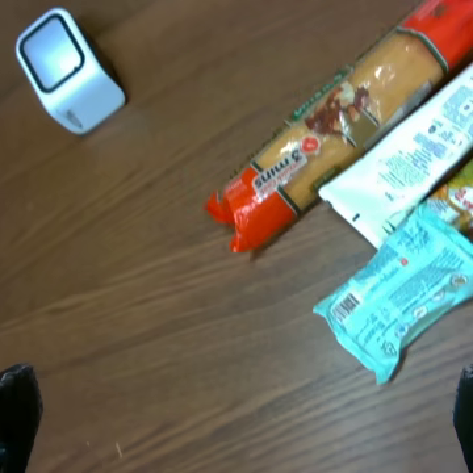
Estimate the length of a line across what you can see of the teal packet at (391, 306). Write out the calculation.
Actual size ≈ 12.6 cm
Opposite edges: (347, 350), (464, 237)
Apparent size = √((464 - 347)² + (350 - 237)²) = 163 px
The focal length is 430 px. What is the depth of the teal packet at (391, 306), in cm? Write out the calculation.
Distance from the camera = focal length × actual size / apparent size = 430 × 12.6 / 163 = 33.2 cm
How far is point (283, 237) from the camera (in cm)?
41.1
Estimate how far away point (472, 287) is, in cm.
31.3
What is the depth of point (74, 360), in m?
0.47
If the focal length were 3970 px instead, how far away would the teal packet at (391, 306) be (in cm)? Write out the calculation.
Distance from the camera = focal length × actual size / apparent size = 3970 × 12.6 / 163 = 306.9 cm
